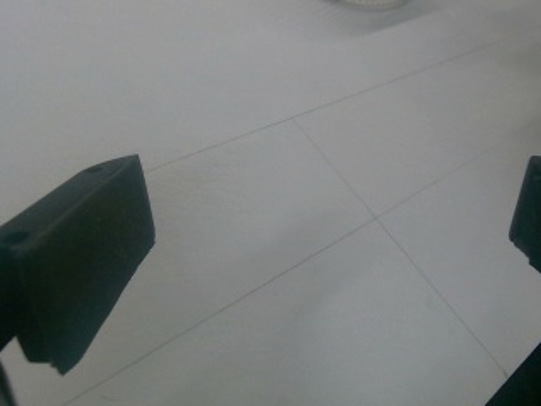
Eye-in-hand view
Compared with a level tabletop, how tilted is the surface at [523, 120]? 0 degrees
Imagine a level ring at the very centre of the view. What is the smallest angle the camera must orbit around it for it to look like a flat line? 57 degrees
